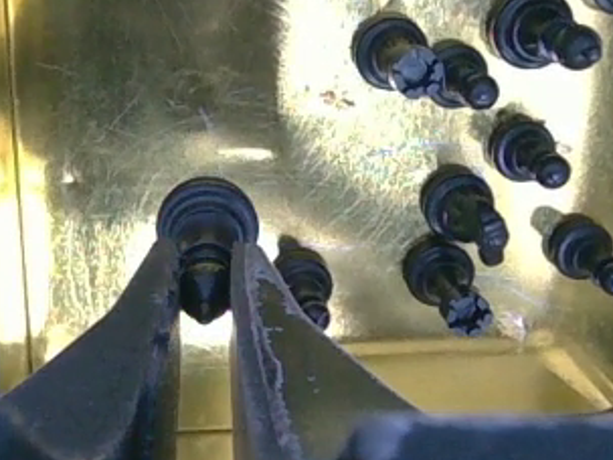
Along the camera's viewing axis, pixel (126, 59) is 0.202 m out.
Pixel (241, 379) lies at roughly 0.088 m from the camera.
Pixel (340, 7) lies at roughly 0.207 m from the camera.
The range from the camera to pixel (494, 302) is 0.244 m.
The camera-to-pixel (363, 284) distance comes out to 0.236 m.
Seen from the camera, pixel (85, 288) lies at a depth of 0.223 m.
